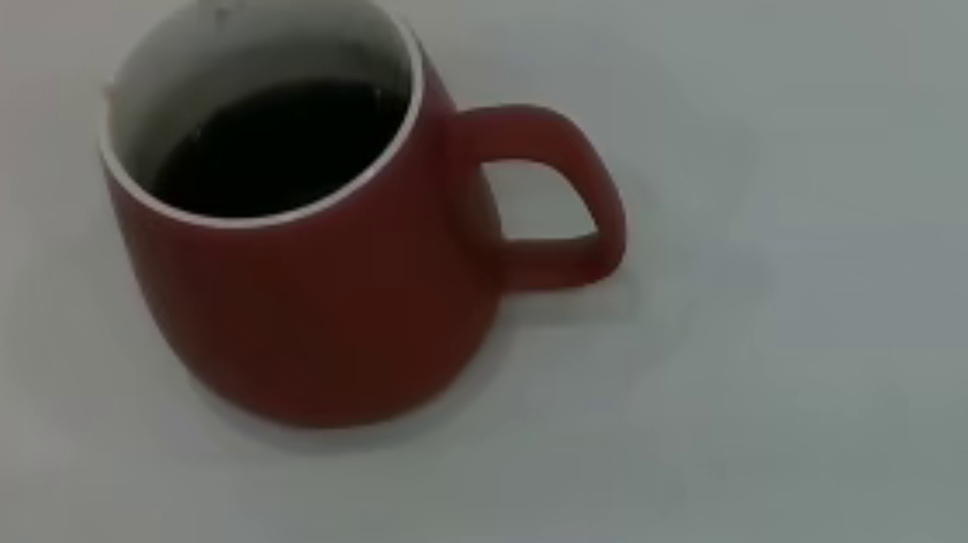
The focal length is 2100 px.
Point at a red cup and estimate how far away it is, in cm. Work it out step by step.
Position in the image: (323, 240)
Opposite edges: (149, 312), (453, 101)
Size in pixels = sqrt((453 - 149)**2 + (312 - 101)**2) = 370 px
True size ~ 9.3 cm
Depth = focal length * true size / size in pixels = 2100 * 9.3 / 370 = 52.8 cm
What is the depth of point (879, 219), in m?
0.608
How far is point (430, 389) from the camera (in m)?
0.564
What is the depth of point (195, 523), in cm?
56.3
